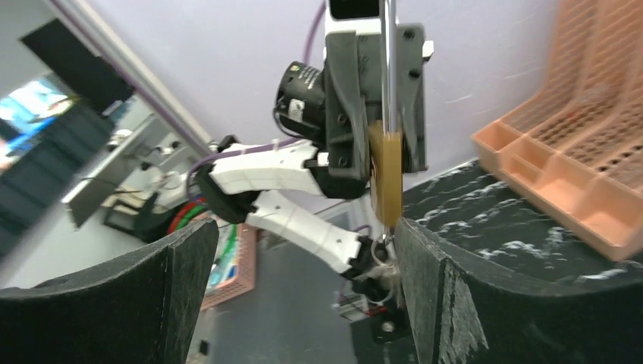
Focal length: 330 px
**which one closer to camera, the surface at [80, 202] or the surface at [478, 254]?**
The surface at [478, 254].

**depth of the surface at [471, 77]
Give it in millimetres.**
706 mm.

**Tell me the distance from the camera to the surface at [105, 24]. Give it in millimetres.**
606 mm.

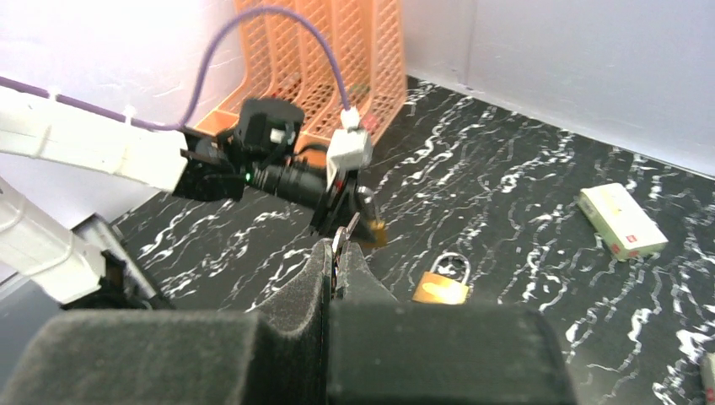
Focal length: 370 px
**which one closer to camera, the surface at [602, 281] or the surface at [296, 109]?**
The surface at [296, 109].

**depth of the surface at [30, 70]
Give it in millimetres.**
576 mm.

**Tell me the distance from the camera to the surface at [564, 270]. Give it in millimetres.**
525 mm.

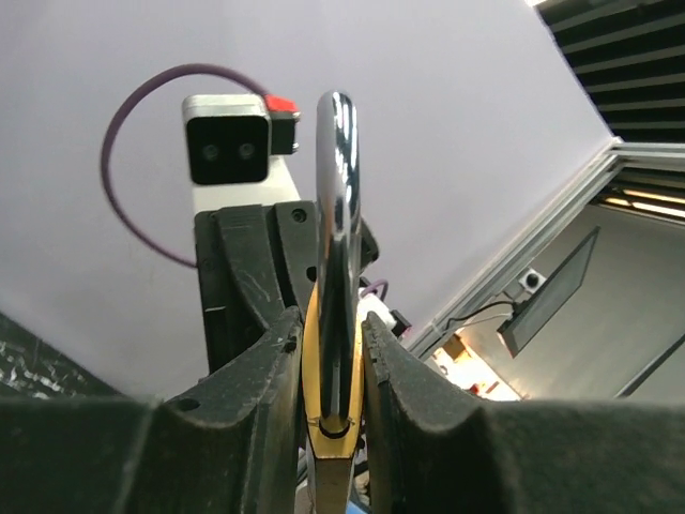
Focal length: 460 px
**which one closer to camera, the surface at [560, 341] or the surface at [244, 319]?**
The surface at [244, 319].

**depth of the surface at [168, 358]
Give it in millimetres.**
816 mm.

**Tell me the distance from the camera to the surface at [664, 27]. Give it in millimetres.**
2183 mm.

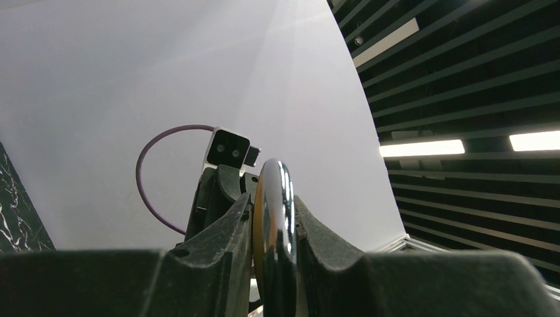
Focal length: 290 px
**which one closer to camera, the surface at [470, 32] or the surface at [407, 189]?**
The surface at [470, 32].

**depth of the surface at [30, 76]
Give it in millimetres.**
706 mm.

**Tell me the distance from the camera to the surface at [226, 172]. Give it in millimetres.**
284 mm.

